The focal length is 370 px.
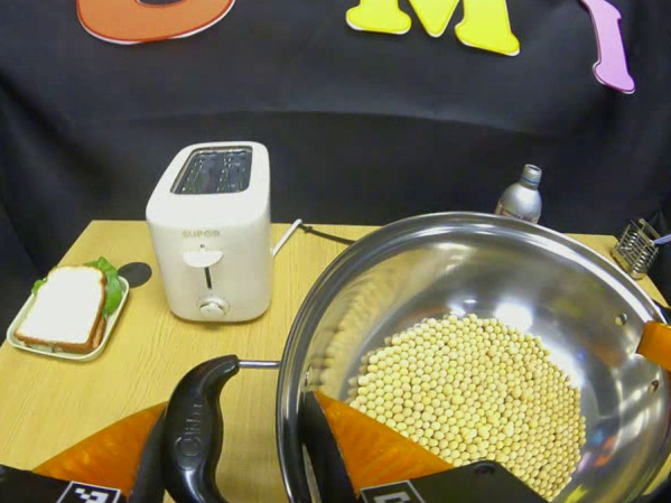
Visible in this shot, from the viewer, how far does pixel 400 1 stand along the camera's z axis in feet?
1.485

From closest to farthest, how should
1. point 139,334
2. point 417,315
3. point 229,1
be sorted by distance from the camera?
point 417,315 → point 139,334 → point 229,1

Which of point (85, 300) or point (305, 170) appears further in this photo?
point (305, 170)

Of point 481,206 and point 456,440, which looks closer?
point 456,440

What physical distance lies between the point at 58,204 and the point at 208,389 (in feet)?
2.060

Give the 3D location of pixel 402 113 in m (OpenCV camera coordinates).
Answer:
(0.125, -0.262, 0.565)

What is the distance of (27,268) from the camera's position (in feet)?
1.704

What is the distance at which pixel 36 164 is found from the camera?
17.94 inches

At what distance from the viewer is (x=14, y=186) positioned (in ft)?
1.488

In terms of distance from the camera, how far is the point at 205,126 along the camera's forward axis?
1.699ft

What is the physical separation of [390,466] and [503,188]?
2.382ft

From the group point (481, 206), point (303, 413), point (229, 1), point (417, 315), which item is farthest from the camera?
point (481, 206)

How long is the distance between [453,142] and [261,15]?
0.408m

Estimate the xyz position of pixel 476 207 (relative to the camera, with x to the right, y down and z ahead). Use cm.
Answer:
(30.2, -10.2, 71.2)

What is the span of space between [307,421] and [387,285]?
114 mm

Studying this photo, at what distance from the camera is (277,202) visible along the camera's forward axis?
0.631m

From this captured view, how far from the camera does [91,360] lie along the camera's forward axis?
294mm

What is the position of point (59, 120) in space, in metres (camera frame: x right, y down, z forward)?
(-0.444, -0.259, 0.429)

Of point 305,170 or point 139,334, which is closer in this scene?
point 139,334

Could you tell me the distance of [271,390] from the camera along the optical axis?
0.315m

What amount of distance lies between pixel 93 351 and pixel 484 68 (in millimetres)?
765

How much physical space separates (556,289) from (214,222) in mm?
283

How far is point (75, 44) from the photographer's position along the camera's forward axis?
359 mm
